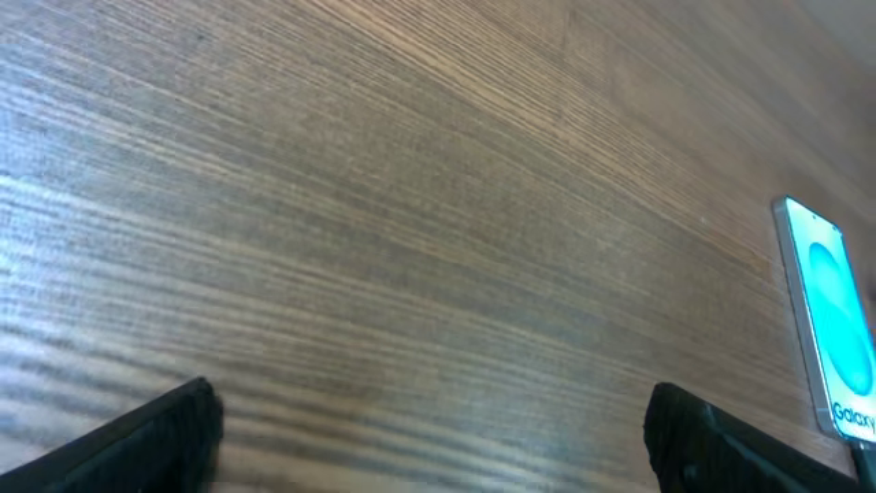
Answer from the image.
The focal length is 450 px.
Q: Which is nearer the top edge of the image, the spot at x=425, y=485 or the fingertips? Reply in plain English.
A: The fingertips are closer to the top edge than the spot at x=425, y=485.
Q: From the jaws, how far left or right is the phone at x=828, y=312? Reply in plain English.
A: The lateral move that lines the hand up with the phone at x=828, y=312 is 23.2 centimeters to the right.
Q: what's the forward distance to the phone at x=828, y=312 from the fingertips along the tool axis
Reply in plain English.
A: Counting only the direction the gripper points, the phone at x=828, y=312 is ahead of the jaw tips by 14.7 centimeters.
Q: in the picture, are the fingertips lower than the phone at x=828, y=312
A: Yes.
